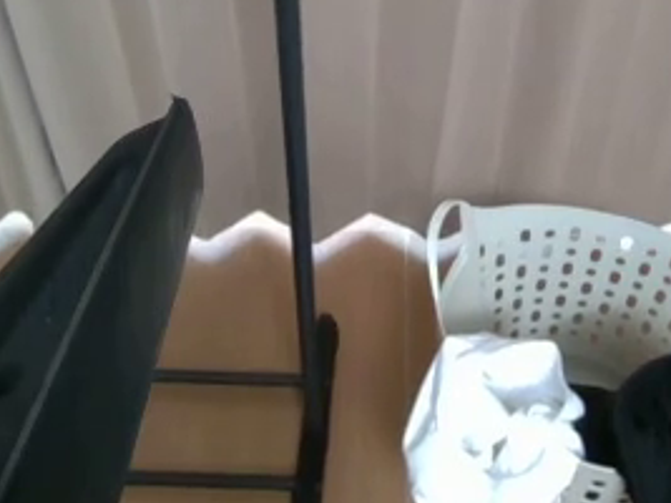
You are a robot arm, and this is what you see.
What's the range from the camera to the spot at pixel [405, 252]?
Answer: About 1.47 metres.
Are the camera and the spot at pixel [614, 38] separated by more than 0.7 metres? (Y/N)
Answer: Y.
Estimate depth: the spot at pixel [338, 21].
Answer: About 1.15 metres.
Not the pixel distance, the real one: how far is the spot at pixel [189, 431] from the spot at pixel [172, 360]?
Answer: About 0.13 metres.
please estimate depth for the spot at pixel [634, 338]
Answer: About 1.20 metres.
